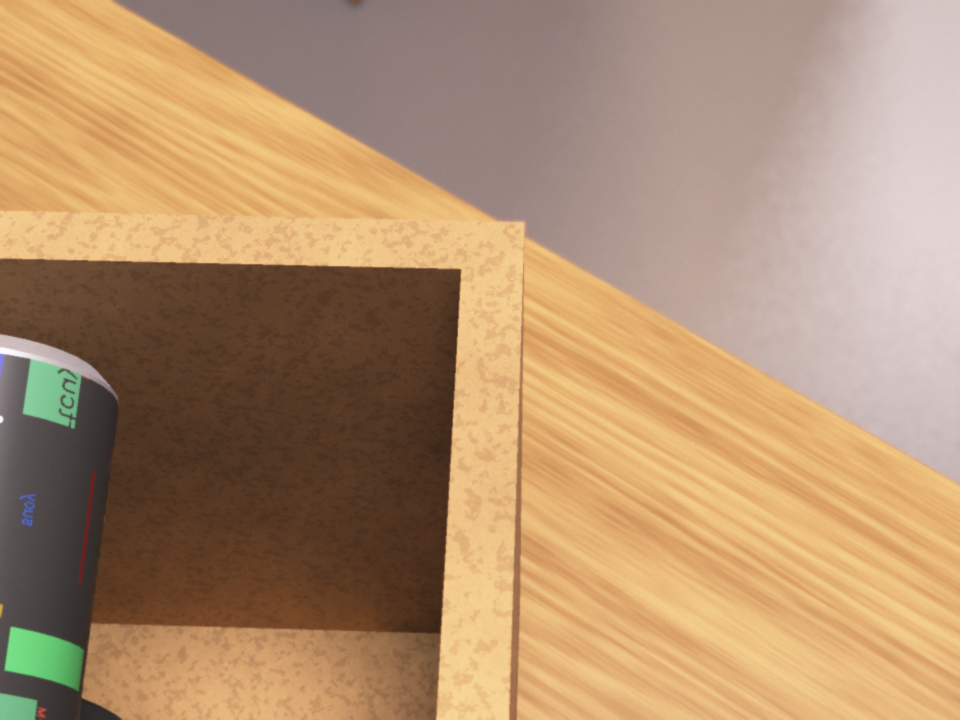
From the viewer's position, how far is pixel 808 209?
144.1 centimetres

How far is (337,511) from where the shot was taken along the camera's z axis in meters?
0.47

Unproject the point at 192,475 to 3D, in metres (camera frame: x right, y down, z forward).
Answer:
(-0.070, 0.028, 0.456)

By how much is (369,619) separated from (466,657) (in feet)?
0.61

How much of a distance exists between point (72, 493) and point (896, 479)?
0.28 meters

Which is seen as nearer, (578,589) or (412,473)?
(412,473)

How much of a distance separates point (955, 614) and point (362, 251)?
0.757ft

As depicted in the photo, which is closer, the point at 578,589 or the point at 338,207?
the point at 578,589

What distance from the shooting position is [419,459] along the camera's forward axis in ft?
1.46

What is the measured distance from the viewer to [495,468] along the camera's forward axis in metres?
0.36

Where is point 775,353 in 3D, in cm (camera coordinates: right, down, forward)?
(21.5, -0.5, 136.4)

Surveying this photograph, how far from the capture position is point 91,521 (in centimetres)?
36.3

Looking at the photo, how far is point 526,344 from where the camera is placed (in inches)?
22.88

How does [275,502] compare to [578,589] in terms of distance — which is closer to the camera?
[275,502]

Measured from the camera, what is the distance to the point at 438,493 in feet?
1.50

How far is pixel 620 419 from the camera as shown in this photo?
0.56 m

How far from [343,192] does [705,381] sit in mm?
137

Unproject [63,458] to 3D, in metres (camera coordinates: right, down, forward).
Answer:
(-0.079, 0.019, 0.357)

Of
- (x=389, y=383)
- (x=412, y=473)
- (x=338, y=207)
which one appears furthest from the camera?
(x=338, y=207)

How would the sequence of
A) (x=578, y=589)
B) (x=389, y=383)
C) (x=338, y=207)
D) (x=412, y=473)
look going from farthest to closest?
(x=338, y=207), (x=578, y=589), (x=412, y=473), (x=389, y=383)

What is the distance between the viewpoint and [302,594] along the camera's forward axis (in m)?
0.51

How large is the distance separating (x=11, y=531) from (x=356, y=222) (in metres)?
0.10
